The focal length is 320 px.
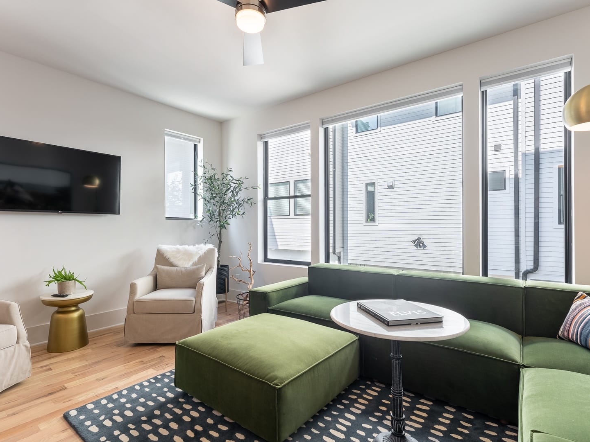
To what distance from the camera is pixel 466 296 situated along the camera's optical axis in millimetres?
2352

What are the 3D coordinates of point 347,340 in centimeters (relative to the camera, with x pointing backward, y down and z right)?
(-205, 77, 33)

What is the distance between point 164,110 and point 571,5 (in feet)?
13.3

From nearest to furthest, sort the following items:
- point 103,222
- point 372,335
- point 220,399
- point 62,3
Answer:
point 372,335
point 220,399
point 62,3
point 103,222

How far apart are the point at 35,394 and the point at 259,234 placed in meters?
2.82

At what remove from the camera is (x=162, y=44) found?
2684 millimetres

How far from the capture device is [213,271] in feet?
11.3

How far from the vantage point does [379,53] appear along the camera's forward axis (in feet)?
9.64

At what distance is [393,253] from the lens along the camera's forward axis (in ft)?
11.2

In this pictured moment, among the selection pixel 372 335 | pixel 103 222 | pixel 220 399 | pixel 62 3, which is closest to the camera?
pixel 372 335

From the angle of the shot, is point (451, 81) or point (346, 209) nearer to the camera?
point (451, 81)

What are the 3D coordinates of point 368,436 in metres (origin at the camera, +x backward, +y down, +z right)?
(-1.66, 1.12, 0.38)

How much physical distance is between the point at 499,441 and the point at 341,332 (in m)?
0.94

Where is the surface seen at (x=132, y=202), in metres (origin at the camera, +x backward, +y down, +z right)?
(-3.67, -0.22, -1.93)

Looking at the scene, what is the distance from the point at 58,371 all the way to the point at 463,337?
2910mm

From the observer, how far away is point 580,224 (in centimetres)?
239

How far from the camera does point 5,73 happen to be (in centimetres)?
276

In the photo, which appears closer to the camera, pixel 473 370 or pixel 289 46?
pixel 473 370

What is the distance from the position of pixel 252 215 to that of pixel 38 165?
242 centimetres

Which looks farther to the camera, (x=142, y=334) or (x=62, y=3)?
(x=142, y=334)

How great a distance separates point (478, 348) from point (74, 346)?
3.23m

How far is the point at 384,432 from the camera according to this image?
1.62 metres

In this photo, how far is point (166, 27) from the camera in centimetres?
245
